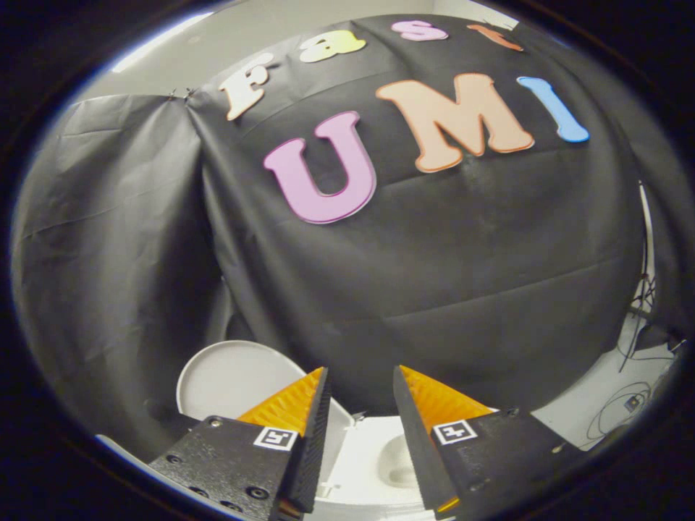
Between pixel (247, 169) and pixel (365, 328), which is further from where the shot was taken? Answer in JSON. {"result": "pixel (247, 169)"}
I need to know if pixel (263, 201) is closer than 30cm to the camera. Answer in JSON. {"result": false}
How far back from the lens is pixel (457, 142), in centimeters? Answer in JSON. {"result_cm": 42.2}
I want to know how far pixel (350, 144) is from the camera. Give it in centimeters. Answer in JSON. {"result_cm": 50.8}
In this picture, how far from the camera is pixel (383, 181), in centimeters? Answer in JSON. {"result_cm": 48.6}
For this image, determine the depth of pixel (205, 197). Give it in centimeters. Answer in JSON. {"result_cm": 63.1}
